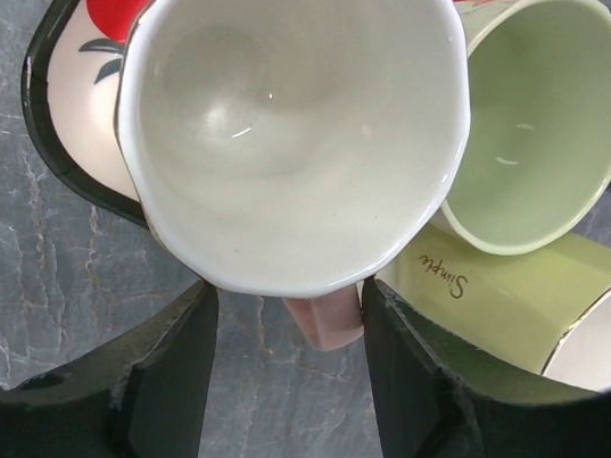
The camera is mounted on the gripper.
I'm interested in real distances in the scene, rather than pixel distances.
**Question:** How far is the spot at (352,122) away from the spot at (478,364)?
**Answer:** 9.0 cm.

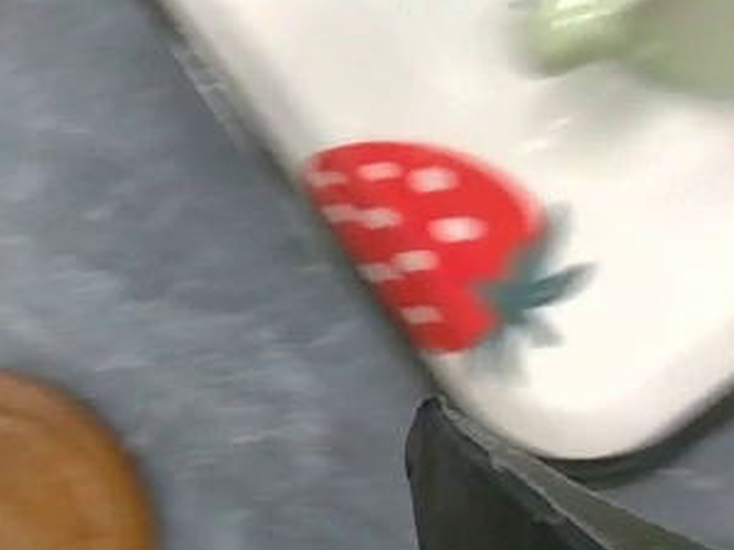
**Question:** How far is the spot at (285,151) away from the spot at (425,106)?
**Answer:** 4.4 cm.

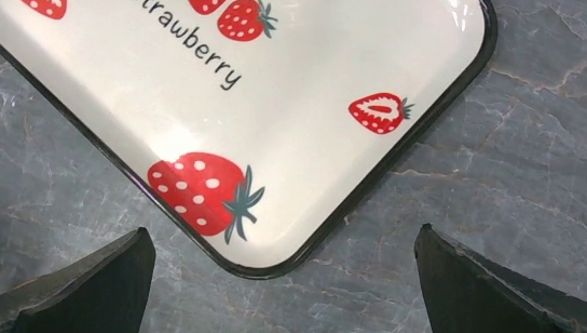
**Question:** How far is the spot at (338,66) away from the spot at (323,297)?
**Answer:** 17.0 cm.

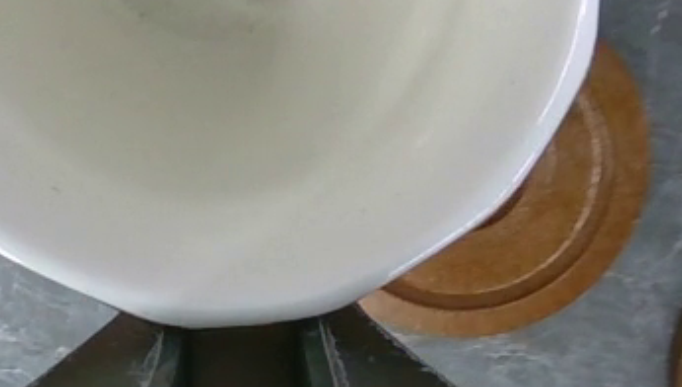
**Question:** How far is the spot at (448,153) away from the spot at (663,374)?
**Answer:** 21.9 cm.

